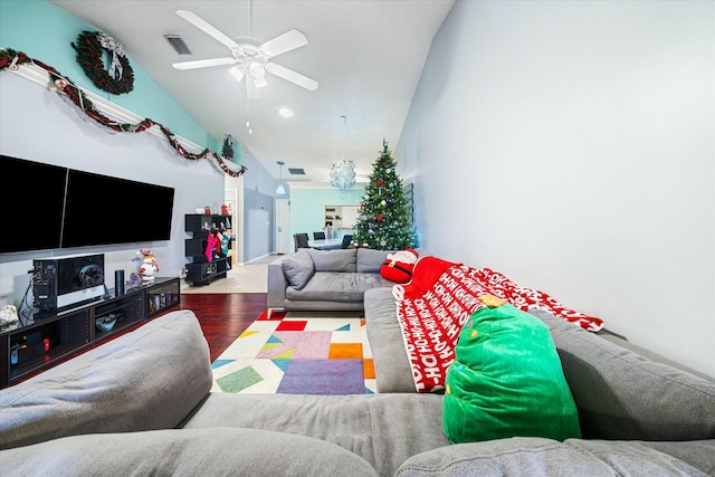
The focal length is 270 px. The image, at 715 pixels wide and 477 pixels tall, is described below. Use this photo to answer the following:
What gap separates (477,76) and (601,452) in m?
2.39

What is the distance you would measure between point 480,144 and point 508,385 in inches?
72.3

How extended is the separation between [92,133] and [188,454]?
388cm

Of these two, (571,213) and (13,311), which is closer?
(571,213)

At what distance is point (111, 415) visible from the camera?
0.62 meters

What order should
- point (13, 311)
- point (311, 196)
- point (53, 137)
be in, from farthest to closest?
point (311, 196) > point (53, 137) > point (13, 311)

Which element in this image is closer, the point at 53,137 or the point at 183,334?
the point at 183,334

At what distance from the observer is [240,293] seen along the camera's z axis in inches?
169

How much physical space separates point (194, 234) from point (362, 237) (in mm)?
2933

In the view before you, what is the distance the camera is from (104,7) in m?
2.76

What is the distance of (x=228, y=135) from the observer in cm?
602

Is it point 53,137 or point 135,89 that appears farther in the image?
point 135,89

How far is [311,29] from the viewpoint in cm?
301

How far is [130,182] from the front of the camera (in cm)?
324

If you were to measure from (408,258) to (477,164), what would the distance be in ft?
5.04

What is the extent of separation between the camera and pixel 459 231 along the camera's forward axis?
8.41ft

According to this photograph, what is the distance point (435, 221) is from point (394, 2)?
2.30 metres

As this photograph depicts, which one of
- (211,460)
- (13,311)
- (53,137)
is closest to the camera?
(211,460)

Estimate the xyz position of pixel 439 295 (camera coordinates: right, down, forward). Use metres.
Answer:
(0.61, 0.42, 1.99)

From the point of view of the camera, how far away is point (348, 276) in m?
3.46

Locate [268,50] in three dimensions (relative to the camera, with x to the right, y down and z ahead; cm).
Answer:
(-74, -157, 225)

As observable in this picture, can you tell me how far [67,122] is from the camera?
264 centimetres

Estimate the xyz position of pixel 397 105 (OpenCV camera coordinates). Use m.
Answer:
(0.71, -2.38, 4.82)
